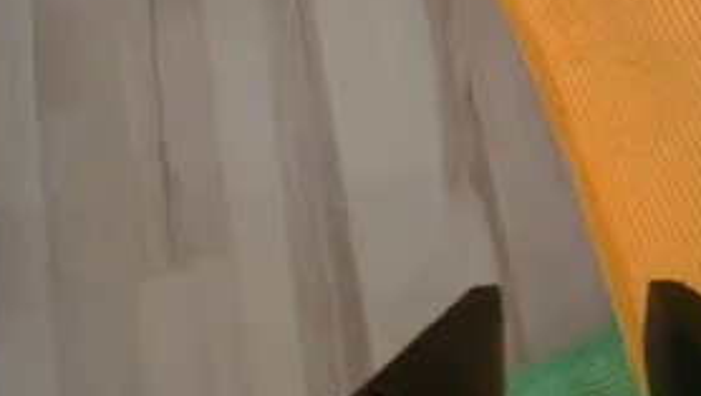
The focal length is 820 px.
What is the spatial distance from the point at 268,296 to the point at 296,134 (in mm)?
49

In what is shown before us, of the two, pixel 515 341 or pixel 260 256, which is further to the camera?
pixel 260 256

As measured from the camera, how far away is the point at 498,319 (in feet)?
0.31

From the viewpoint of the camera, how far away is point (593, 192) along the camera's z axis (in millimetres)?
184

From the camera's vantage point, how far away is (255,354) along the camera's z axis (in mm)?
255

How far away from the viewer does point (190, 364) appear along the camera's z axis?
271 millimetres

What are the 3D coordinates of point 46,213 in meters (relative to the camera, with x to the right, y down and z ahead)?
(-0.111, 0.005, 0.328)

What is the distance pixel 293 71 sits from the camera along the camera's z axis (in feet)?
0.85

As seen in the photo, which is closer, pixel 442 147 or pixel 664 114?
pixel 664 114

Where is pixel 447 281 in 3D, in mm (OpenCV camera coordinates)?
(26, 22, 215)

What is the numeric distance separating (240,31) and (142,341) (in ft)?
0.35

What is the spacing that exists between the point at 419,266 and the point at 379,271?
0.01 m

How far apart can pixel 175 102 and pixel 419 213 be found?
0.11 meters

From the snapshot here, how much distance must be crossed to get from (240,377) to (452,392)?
193 millimetres

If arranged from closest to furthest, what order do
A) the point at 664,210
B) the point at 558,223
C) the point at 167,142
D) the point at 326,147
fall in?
the point at 664,210 < the point at 558,223 < the point at 326,147 < the point at 167,142

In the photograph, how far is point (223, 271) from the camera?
0.27m

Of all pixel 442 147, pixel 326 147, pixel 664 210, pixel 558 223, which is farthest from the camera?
pixel 326 147

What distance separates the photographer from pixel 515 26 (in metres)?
0.20

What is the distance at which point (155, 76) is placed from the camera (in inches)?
11.76

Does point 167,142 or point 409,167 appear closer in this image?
point 409,167

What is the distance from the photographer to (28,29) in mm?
352

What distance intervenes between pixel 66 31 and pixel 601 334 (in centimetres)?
24.5

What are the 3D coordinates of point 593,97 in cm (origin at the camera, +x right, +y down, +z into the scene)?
(5.8, -2.4, 18.8)
